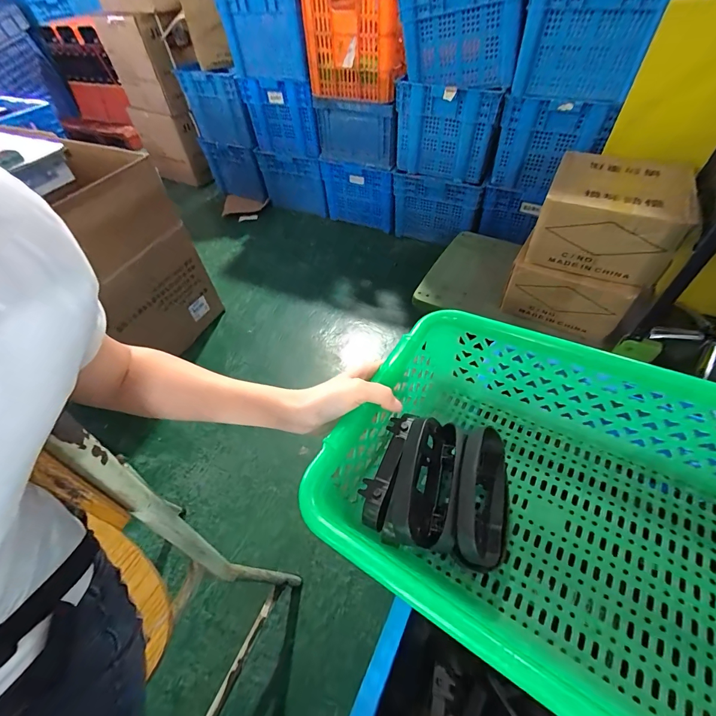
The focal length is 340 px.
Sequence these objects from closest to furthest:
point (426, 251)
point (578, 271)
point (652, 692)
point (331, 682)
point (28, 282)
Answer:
point (28, 282), point (652, 692), point (331, 682), point (578, 271), point (426, 251)

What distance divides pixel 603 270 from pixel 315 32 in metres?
1.266

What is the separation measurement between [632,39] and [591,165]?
1.166ft

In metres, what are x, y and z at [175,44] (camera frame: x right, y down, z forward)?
(-0.937, -1.609, 1.762)

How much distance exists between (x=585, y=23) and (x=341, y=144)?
35.53 inches

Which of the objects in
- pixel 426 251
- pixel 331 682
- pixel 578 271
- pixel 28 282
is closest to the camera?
pixel 28 282

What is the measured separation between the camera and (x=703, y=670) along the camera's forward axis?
0.782 feet

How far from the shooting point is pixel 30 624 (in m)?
0.284

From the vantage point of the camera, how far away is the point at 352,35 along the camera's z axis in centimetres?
117.8

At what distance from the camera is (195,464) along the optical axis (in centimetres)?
101.0

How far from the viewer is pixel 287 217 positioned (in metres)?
1.894

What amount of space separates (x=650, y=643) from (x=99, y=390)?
501 millimetres

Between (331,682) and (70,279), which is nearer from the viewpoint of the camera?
(70,279)

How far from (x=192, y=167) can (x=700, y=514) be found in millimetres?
2552

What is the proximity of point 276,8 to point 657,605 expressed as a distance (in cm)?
181.8

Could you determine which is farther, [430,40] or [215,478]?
[430,40]

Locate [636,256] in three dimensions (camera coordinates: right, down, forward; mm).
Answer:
(676, -246, 834)

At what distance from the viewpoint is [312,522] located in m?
0.257

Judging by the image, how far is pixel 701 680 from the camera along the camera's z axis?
23.5cm

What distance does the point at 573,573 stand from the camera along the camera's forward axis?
0.932 feet

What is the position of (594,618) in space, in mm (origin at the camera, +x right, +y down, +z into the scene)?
(182, 200, 265)

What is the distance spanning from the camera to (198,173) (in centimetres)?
207.9

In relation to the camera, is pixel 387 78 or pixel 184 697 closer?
pixel 184 697
